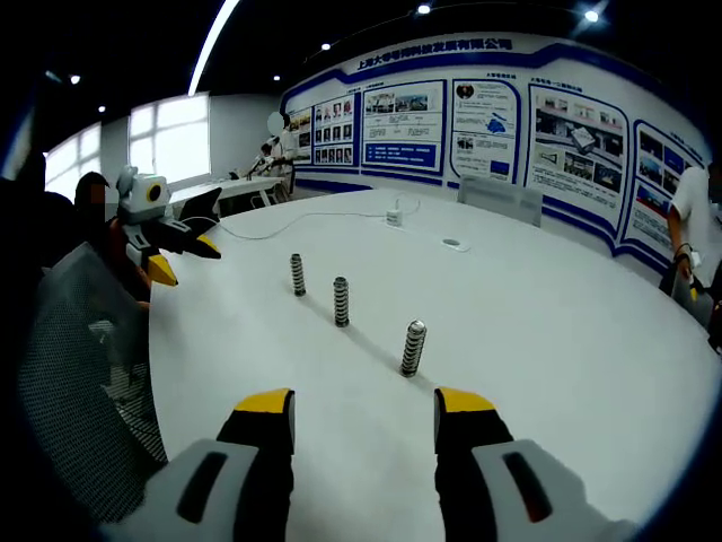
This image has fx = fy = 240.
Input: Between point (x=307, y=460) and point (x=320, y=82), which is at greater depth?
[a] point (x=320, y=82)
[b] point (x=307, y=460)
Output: [a] point (x=320, y=82)
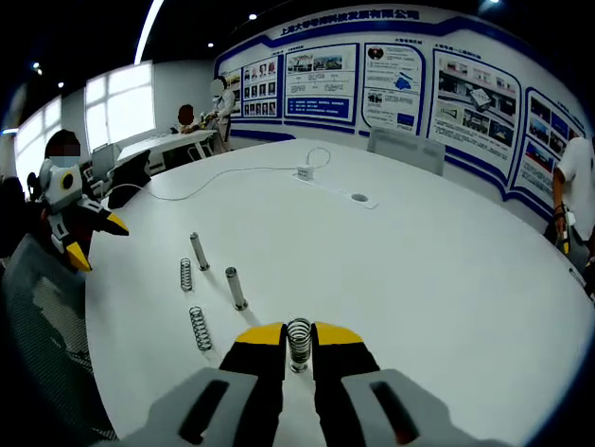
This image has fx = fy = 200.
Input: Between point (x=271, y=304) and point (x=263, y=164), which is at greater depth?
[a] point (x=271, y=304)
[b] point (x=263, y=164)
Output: [b] point (x=263, y=164)
